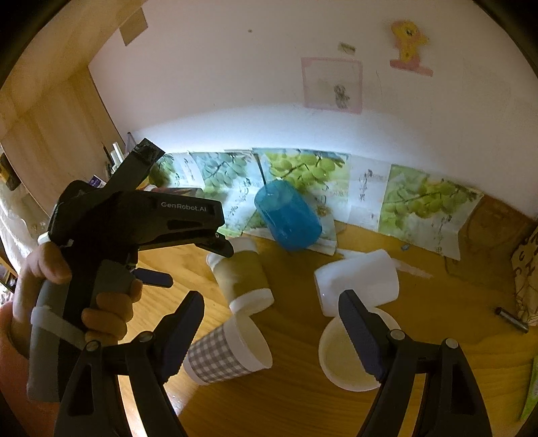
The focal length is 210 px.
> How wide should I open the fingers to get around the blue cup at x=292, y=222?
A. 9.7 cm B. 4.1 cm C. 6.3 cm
C
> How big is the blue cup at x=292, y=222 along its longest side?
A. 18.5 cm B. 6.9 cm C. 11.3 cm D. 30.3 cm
C
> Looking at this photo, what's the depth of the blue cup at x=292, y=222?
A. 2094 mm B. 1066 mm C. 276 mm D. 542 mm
C
